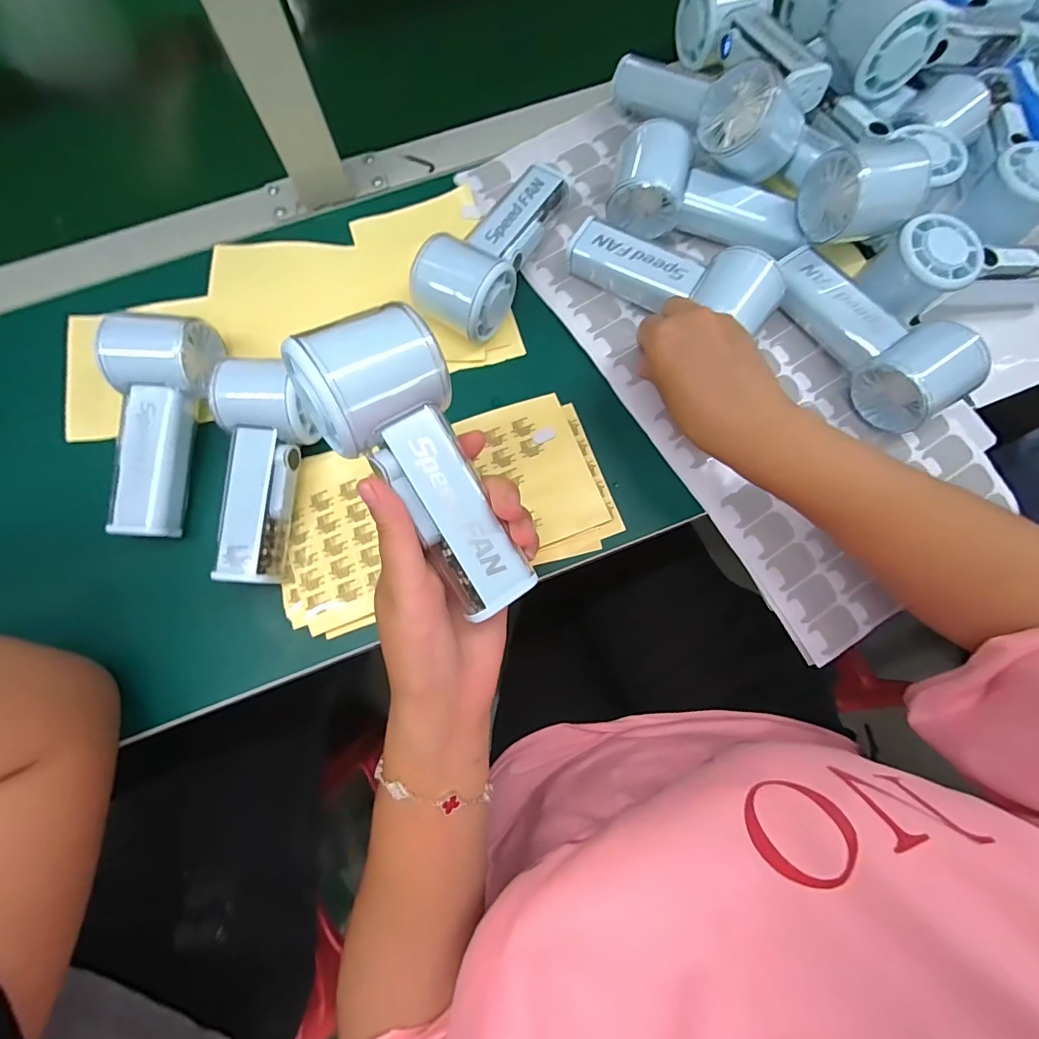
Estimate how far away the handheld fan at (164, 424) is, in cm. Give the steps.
Endpoints: (162, 315), (148, 537)
Actual size ≈ 15.2 cm
Apparent size = √((162 − 148)² + (537 − 315)²) = 222 px
Focal length ≈ 490 px
Depth = focal length × actual size / apparent size = 490 × 15.2 / 222 = 33.5 cm
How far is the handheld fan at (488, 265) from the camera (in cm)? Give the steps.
Endpoints: (549, 166), (466, 338)
Actual size ≈ 14.3 cm
Apparent size = √((549 − 466)² + (338 − 166)²) = 191 px
Depth = focal length × actual size / apparent size = 490 × 14.3 / 191 = 36.7 cm
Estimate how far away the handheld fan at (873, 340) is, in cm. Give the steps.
Endpoints: (777, 267), (989, 374)
Actual size ≈ 16.9 cm
Apparent size = √((989 − 777)² + (374 − 267)²) = 237 px
Depth = focal length × actual size / apparent size = 490 × 16.9 / 237 = 34.9 cm
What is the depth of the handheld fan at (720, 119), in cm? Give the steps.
Endpoints: (626, 55), (796, 153)
Actual size ≈ 14.9 cm
Apparent size = √((796 − 626)² + (153 − 55)²) = 196 px
Depth = focal length × actual size / apparent size = 490 × 14.9 / 196 = 37.2 cm
